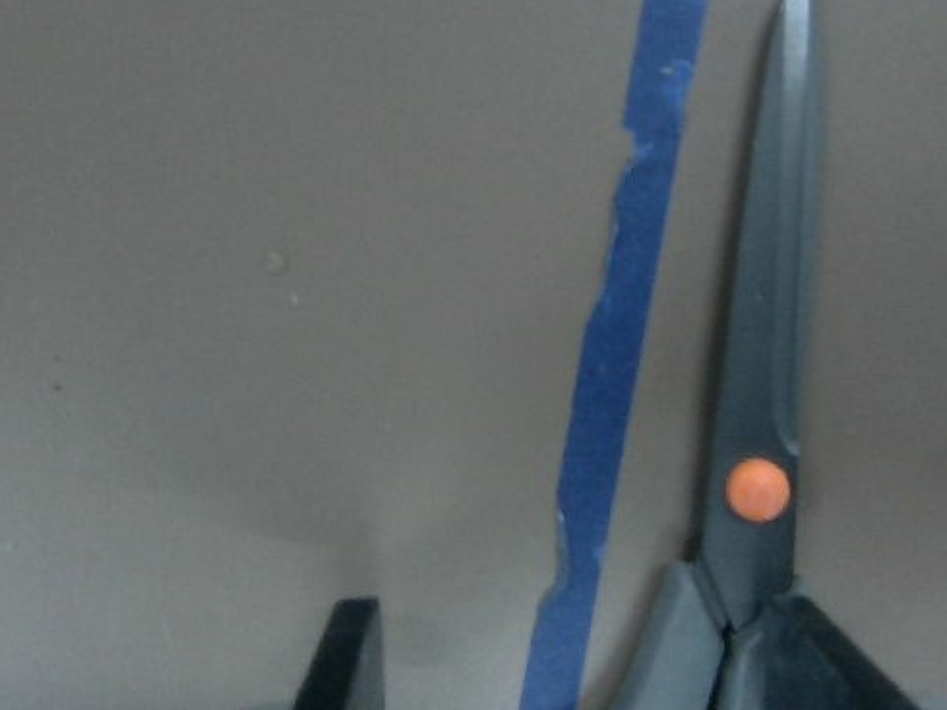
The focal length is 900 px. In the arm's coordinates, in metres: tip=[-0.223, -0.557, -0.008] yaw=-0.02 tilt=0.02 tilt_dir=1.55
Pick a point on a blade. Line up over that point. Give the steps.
Blade: at (746, 558)
Going straight down, the gripper lands at: (570, 634)
Error right in the image ≈ 0.029 m
Error up in the image ≈ 0.018 m
Image right, in the arm's axes = (cos(yaw), sin(yaw)) = (cos(-0.02), sin(-0.02)) = (1.000, -0.020)
Image up, in the arm's axes = (-sin(yaw), cos(yaw)) = (0.020, 1.000)
Move = error right · image right + error up · image up = 0.029 · (1.000, -0.020) + 0.018 · (0.020, 1.000) = (0.029, 0.017) m
New position = tip + move = (-0.223, -0.557) + (0.029, 0.017) = (-0.194, -0.540) m
Length of the move = √(0.029² + 0.017²) = 0.034 m
Lined up before moving (within 0.02 m)? 0.034 ≥ 0.02, so no
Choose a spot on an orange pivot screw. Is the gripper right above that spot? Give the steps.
Orange pivot screw: at (760, 490)
Going straight down, the gripper lands at: (570, 634)
Error right in the image ≈ 0.030 m
Error up in the image ≈ 0.029 m
Image right, in the arm's axes = (cos(yaw), sin(yaw)) = (cos(-0.02), sin(-0.02)) = (1.000, -0.020)
Image up, in the arm's axes = (-sin(yaw), cos(yaw)) = (0.020, 1.000)
Move = error right · image right + error up · image up = 0.030 · (1.000, -0.020) + 0.029 · (0.020, 1.000) = (0.031, 0.028) m
New position = tip + move = (-0.223, -0.557) + (0.031, 0.028) = (-0.192, -0.529) m
Length of the move = √(0.031² + 0.028²) = 0.042 m
Lined up (within 0.02 m)? 0.042 ≥ 0.02, so no
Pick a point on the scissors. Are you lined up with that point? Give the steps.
Scissors: at (742, 683)
Going straight down, the gripper lands at: (570, 634)
Error right in the image ≈ 0.027 m
Error up in the image ≈ -0.003 m
Image right, in the arm's axes = (cos(yaw), sin(yaw)) = (cos(-0.02), sin(-0.02)) = (1.000, -0.020)
Image up, in the arm's axes = (-sin(yaw), cos(yaw)) = (0.020, 1.000)
Move = error right · image right + error up · image up = 0.027 · (1.000, -0.020) + (-0.003) · (0.020, 1.000) = (0.027, -0.004) m
New position = tip + move = (-0.223, -0.557) + (0.027, -0.004) = (-0.196, -0.561) m
Length of the move = √(0.027² + (-0.004)²) = 0.027 m
Lined up (within 0.02 m)? 0.027 ≥ 0.02, so no
